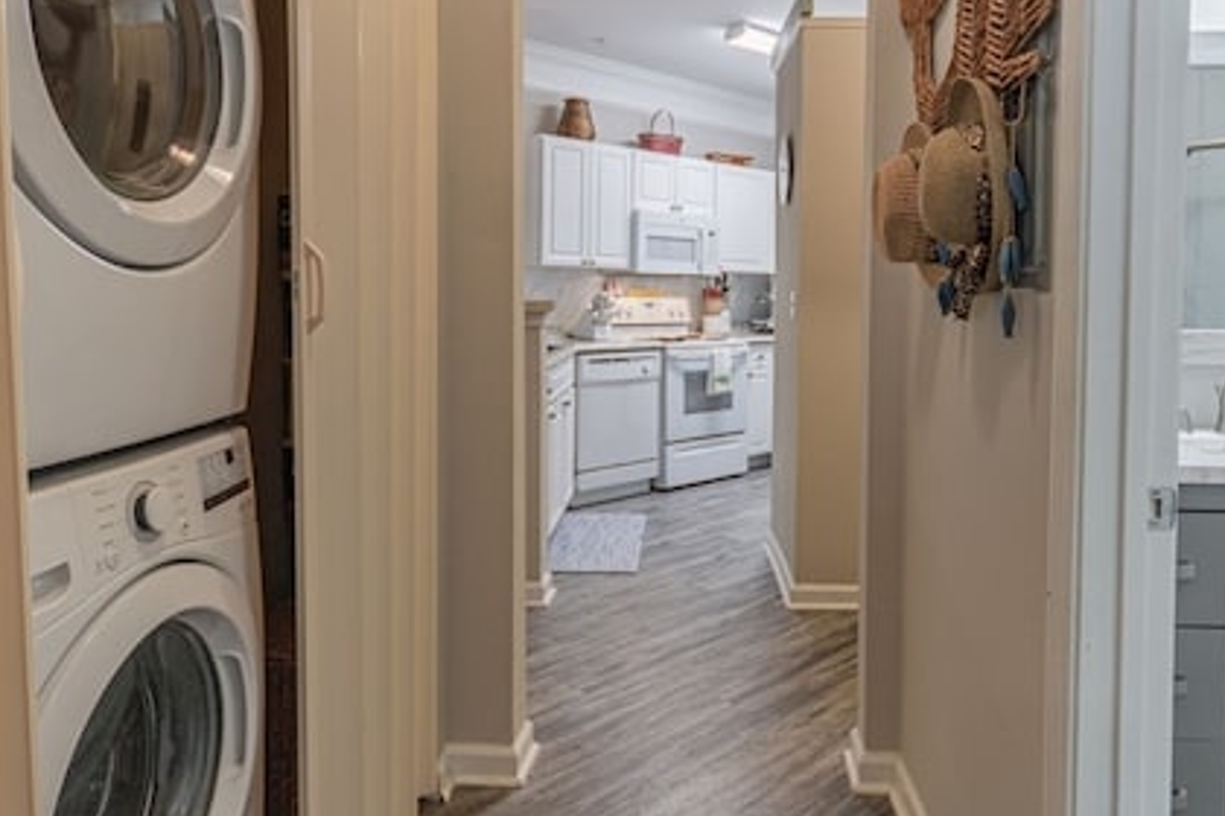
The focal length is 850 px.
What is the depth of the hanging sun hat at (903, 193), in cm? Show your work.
Endpoints: (911, 124), (915, 264)
True span: about 26.3 cm
Apparent span = sqrt((915 - 911)^2 + (264 - 124)^2) = 140 px
Depth = focal length * true span / apparent span = 850 * 26.3 / 140 = 159.7 cm
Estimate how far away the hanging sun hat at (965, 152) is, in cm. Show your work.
Endpoints: (963, 78), (966, 247)
True span: about 26.5 cm
Apparent span = sqrt((966 - 963)^2 + (247 - 78)^2) = 169 px
Depth = focal length * true span / apparent span = 850 * 26.5 / 169 = 133.3 cm
